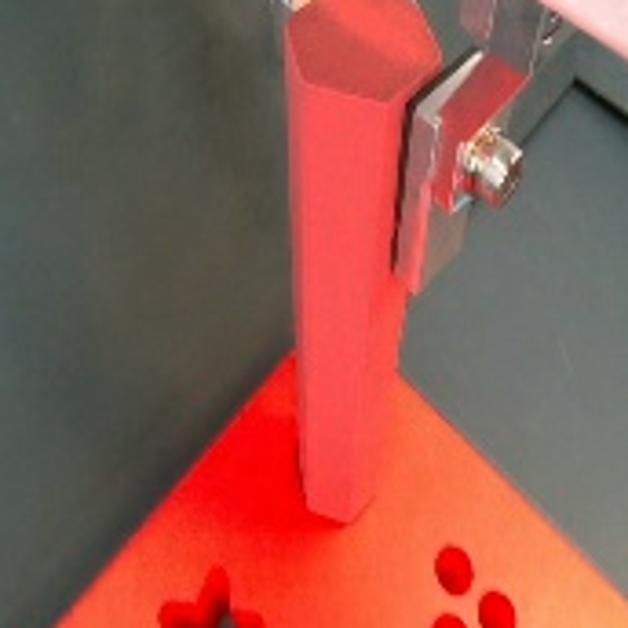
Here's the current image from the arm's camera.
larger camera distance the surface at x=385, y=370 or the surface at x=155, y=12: the surface at x=155, y=12
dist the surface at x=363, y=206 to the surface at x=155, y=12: 6 in
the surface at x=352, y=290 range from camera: 6 in
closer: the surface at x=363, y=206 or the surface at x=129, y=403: the surface at x=363, y=206
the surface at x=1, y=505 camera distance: 9 in
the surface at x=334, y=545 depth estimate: 9 in
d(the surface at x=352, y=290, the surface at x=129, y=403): 5 in
